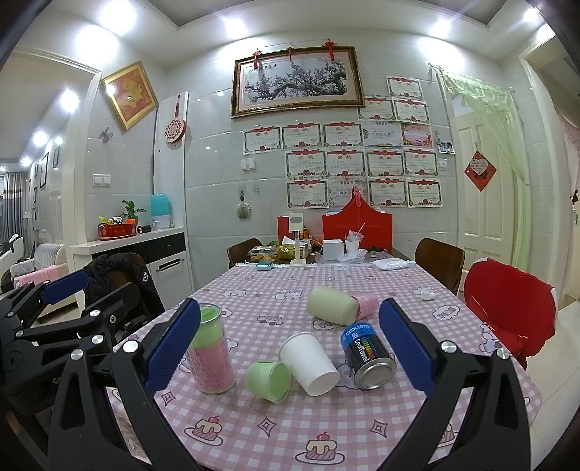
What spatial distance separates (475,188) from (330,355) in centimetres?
242.9

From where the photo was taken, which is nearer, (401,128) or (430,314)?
(430,314)

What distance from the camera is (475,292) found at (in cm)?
57.7

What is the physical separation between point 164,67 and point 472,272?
282.0 centimetres

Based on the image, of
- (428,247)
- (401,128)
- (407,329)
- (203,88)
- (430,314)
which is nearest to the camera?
(407,329)

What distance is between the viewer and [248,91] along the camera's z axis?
4.715 feet

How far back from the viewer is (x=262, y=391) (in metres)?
0.25

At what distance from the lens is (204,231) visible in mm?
1663

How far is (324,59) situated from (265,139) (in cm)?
80.2

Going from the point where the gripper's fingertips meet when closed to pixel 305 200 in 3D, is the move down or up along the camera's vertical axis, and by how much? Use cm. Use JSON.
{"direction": "up", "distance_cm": 27.7}

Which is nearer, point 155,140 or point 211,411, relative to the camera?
point 211,411

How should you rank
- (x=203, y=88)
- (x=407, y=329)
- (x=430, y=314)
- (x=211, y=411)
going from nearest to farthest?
(x=407, y=329) < (x=211, y=411) < (x=430, y=314) < (x=203, y=88)

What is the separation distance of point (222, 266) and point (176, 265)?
363 millimetres

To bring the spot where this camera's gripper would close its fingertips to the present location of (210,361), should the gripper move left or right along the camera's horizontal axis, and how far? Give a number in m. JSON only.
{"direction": "left", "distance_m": 0.108}

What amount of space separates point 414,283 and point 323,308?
1.328 ft

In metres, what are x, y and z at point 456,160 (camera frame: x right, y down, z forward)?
(1.239, -0.559, 1.234)

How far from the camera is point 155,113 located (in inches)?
62.32

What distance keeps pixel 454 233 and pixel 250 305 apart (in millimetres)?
1511

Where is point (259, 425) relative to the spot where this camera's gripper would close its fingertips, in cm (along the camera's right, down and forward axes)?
(-3.9, 21.1, 8.5)

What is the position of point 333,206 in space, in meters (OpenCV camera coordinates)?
(0.298, -0.199, 1.464)

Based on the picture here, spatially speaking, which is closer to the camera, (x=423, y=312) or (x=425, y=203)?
(x=423, y=312)

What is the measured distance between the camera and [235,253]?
1.11m

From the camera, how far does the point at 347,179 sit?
1.42 meters

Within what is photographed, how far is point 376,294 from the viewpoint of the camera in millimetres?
627

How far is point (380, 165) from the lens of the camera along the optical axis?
1364mm

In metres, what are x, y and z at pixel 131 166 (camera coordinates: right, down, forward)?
(-1.244, -0.555, 1.398)

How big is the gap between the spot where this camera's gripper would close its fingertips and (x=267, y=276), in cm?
75.6
